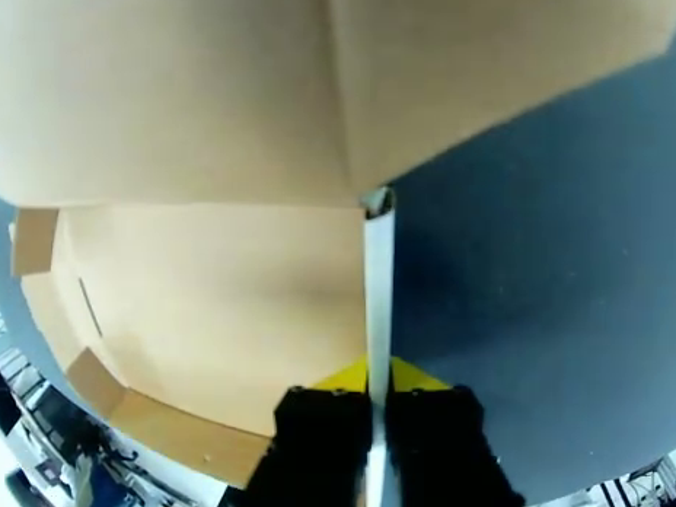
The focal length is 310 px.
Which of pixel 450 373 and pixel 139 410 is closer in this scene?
pixel 450 373

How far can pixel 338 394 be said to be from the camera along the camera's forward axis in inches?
3.03

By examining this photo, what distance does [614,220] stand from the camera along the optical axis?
0.305 ft

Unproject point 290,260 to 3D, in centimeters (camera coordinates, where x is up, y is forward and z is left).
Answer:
(-0.2, 11.2, 1.8)

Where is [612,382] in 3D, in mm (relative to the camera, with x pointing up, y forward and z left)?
(-80, 112, -157)

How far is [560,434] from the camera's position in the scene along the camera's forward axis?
12.8cm

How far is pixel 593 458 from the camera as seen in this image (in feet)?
0.427

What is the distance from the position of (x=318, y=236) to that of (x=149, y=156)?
8.6 centimetres

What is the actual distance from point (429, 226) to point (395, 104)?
4.7cm

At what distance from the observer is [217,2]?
0.086 meters

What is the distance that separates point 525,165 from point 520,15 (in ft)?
0.195

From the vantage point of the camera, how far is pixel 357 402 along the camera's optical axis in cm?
7.3

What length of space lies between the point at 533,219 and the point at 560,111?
0.047 metres

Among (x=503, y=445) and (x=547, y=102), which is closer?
(x=547, y=102)

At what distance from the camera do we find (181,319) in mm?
135

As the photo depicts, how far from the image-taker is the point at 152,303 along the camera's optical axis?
0.450 feet

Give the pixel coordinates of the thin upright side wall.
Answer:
(379, 283)

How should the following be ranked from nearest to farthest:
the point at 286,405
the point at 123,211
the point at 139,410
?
1. the point at 286,405
2. the point at 123,211
3. the point at 139,410
